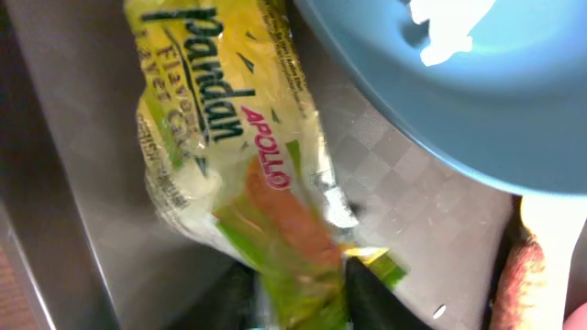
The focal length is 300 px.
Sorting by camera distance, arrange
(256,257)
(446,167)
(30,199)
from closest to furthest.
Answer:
(256,257), (30,199), (446,167)

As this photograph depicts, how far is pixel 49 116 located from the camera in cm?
9.3

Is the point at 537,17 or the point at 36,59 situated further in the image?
the point at 537,17

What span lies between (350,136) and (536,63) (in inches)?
3.12

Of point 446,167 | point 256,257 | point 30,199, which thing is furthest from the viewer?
point 446,167

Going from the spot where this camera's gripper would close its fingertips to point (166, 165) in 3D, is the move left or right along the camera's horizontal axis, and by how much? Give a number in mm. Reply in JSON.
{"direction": "left", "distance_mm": 33}

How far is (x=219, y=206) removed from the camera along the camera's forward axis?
7.6cm

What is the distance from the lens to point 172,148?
7.7 centimetres

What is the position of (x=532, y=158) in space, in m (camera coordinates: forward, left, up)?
(0.085, -0.069, 0.002)

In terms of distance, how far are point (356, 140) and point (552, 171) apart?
59mm

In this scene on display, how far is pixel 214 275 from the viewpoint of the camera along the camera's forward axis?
0.118 m

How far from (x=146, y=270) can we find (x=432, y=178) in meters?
0.120

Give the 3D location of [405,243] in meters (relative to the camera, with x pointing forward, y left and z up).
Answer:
(0.132, -0.049, -0.034)

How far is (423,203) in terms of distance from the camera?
128 mm

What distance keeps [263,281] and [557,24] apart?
0.144 meters

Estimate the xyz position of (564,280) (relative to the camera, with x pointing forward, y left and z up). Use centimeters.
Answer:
(13.8, -12.5, -5.4)

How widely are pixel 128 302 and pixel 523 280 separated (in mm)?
168

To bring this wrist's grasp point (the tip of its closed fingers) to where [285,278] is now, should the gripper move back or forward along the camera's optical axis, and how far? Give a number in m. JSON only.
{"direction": "back", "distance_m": 0.020}

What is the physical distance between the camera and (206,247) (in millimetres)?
115

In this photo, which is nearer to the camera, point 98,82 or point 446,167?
point 98,82

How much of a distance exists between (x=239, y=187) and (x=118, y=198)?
55mm

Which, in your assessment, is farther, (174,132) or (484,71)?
(484,71)

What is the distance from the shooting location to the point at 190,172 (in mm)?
76

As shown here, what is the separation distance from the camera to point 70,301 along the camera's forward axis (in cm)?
10.6

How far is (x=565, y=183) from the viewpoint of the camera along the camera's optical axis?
0.256ft

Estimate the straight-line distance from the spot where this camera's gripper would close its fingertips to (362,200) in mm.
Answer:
43

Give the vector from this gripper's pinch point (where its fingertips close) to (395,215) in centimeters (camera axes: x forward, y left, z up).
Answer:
(3.2, -4.4, 1.2)
